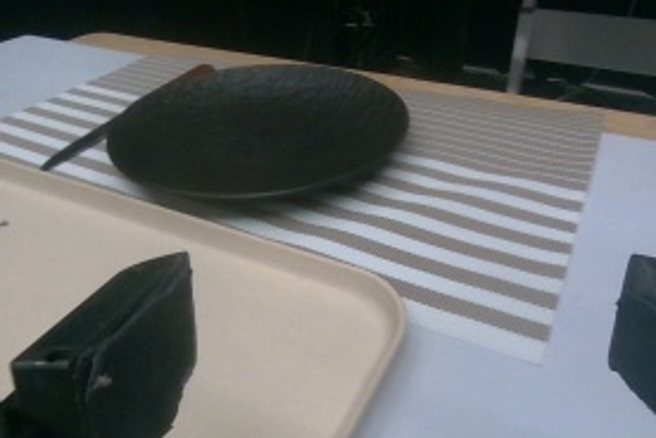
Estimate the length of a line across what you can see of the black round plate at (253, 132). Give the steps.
Physical size ≈ 20.3 cm
Edges: (107, 145), (408, 118)
Size in the image = √((408 - 107)² + (145 - 118)²) = 302 px
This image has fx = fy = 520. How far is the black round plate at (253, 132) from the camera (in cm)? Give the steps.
Depth = focal length × physical size / size in the image = 520 × 20.3 / 302 = 35.0 cm
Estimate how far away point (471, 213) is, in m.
0.309
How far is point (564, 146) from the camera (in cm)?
37.3
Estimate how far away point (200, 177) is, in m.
0.326
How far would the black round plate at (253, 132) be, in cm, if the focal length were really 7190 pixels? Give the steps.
Depth = focal length × physical size / size in the image = 7190 × 20.3 / 302 = 483.3 cm
